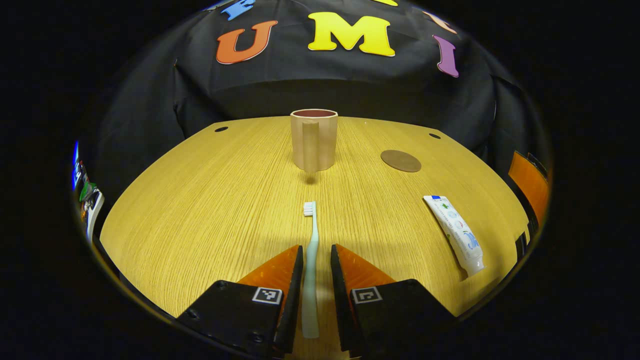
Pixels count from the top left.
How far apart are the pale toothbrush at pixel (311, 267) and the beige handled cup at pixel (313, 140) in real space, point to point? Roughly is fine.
0.16 m.

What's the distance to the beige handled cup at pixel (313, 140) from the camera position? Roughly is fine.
0.19 m.

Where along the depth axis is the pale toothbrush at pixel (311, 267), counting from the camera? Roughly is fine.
0.13 m.

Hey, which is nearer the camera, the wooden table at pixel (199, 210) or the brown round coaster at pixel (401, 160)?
The wooden table.

